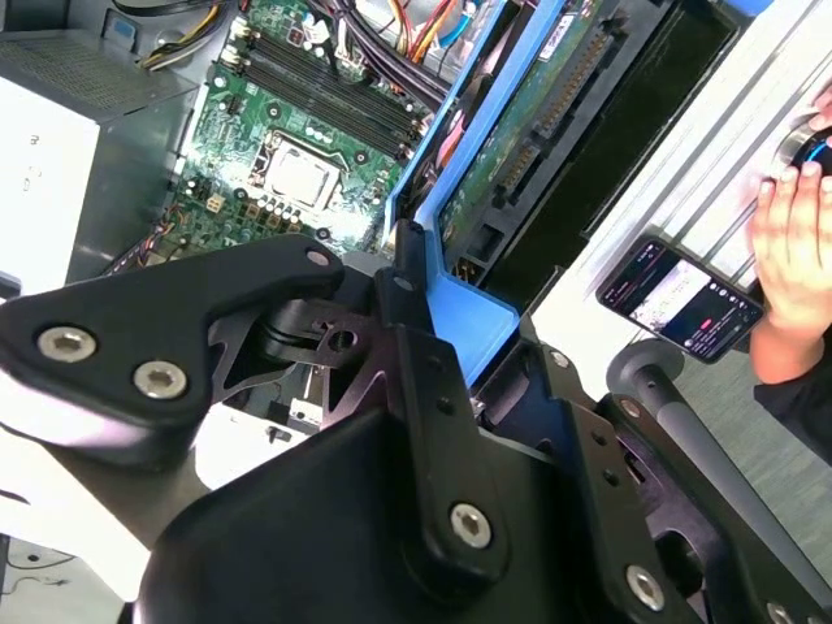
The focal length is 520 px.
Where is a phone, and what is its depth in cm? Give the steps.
Pixel: (659, 289)
Edge pixels: (660, 336), (701, 268)
Size in pixels = sqrt((701 - 660)^2 + (336 - 268)^2) = 79 px
Actual size: about 7.7 cm
Distance = focal length * actual size / size in pixels = 520 * 7.7 / 79 = 50.7 cm
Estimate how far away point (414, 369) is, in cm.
8.7
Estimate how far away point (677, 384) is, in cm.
161.8
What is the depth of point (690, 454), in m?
0.472
